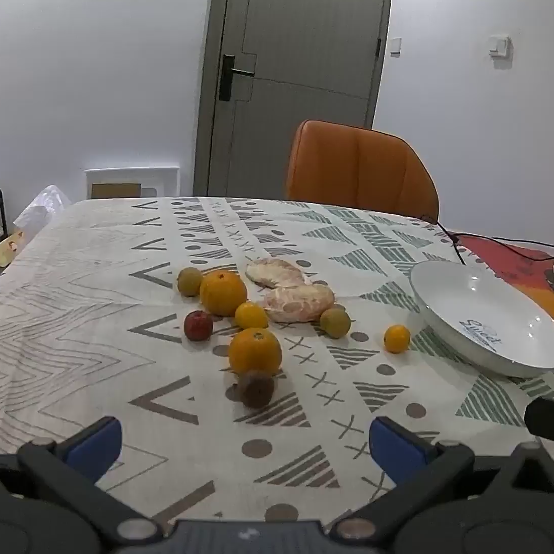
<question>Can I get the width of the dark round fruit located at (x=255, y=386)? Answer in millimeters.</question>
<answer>24mm</answer>
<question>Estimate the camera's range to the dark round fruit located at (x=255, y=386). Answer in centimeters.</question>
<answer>23.7cm</answer>
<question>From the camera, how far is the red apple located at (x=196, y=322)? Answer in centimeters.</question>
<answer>29.1cm</answer>
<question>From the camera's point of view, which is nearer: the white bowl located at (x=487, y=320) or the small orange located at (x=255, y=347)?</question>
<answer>The small orange</answer>
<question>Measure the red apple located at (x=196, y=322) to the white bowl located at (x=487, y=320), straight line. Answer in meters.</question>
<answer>0.332m</answer>
